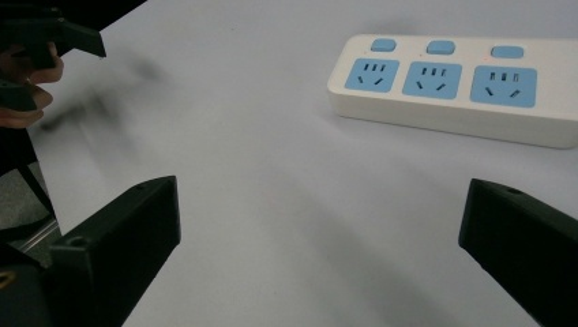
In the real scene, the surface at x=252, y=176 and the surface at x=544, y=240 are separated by 0.19 metres, point to point.
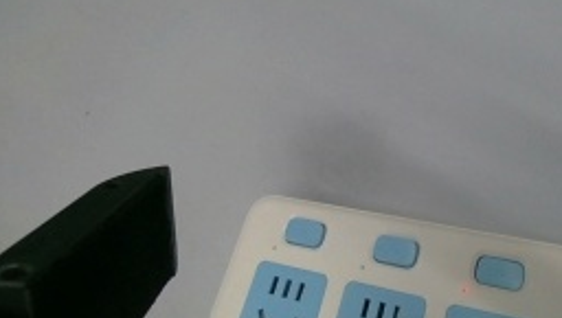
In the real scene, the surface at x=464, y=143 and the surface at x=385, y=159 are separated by 0.04 metres, point to point.
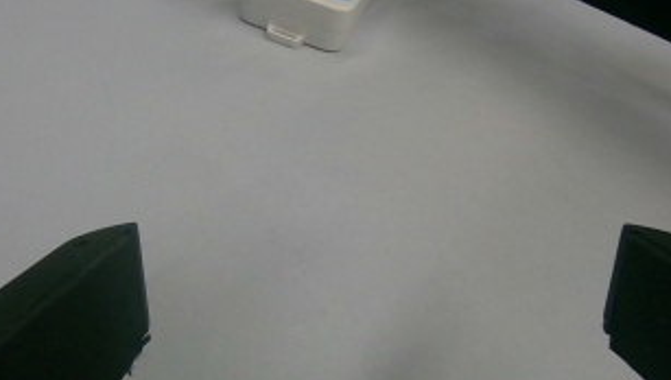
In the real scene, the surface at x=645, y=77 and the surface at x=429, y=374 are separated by 0.38 metres, point to point.
